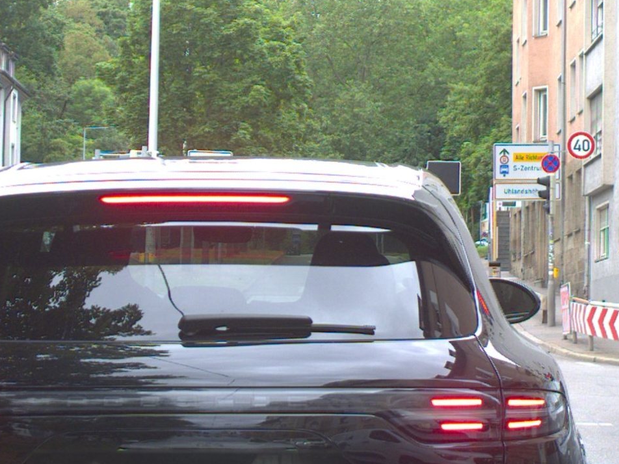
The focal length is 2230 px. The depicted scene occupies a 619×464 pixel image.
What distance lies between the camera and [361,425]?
4.93m

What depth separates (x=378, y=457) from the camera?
4.85 meters

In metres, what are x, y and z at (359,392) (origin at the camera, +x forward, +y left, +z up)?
(4.98, -0.11, -0.36)

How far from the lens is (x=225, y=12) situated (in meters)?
60.9

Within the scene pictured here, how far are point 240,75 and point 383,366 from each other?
56591 millimetres

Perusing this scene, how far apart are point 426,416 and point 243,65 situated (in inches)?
2349

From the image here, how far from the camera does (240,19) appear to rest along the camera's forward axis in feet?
201

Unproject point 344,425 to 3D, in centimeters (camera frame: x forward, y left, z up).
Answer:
(491, -8, -42)

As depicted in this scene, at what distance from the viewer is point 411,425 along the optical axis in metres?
4.92

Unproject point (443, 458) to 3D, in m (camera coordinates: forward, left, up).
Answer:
(4.96, -0.30, -0.50)

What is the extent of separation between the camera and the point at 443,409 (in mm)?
5112

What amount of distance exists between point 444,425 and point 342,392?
0.79 feet

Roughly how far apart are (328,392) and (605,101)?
163ft

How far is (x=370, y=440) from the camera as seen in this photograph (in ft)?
16.3

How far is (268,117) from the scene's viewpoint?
6114 centimetres

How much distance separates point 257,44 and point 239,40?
1.66 feet

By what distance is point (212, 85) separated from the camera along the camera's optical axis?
61181mm

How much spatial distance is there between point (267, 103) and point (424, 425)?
55897mm
